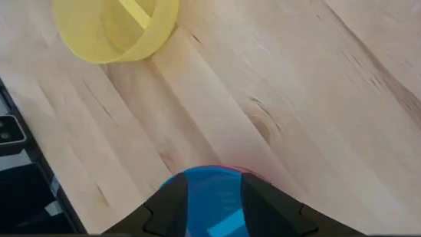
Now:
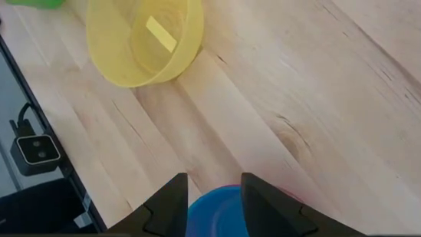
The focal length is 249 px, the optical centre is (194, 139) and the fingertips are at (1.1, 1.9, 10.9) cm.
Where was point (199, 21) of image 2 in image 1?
out of view
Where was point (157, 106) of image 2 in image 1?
[130, 87]
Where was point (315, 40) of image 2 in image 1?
[290, 22]
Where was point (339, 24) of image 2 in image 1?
[313, 7]
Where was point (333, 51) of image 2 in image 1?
[307, 33]
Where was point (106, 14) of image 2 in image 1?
out of view
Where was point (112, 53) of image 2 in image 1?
[81, 27]
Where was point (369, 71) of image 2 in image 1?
[340, 56]
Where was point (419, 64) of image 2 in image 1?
[387, 51]
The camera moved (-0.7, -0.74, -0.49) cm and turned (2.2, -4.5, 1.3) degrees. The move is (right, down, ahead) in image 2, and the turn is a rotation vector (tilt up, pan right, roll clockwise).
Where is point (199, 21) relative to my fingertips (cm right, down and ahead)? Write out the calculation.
In image 1: out of view, so can't triangulate
Depth by eye: about 21.9 cm
Right of the camera = (x - centre x) * depth / focal length = (199 - 194) * 21.9 / 249 = 0.4 cm
Down from the camera = (y - centre y) * depth / focal length = (21 - 139) * 21.9 / 249 = -10.4 cm
From the fingertips = (right, down, depth) - fingertips = (0.4, -10.4, 21.9) - (1.1, 1.9, 10.9) = (-0.7, -12.3, 11.0) cm
Is that point where the fingertips would close? no
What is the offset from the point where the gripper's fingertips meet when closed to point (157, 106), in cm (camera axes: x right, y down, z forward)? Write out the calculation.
In image 1: (130, 87)
Lens distortion: small
With the camera's turn undone = (130, 87) rotated by (-2.2, 4.5, -1.3) degrees = (150, 99)
Disparity in x = 150 - 157 = -7 px, too small to triangulate
Depth by eye: about 26.1 cm
Right of the camera = (x - centre x) * depth / focal length = (157 - 194) * 26.1 / 249 = -3.9 cm
Down from the camera = (y - centre y) * depth / focal length = (106 - 139) * 26.1 / 249 = -3.5 cm
From the fingertips = (right, down, depth) - fingertips = (-3.9, -3.5, 26.1) - (1.1, 1.9, 10.9) = (-5.0, -5.4, 15.2) cm
Is that point where the fingertips would close? no
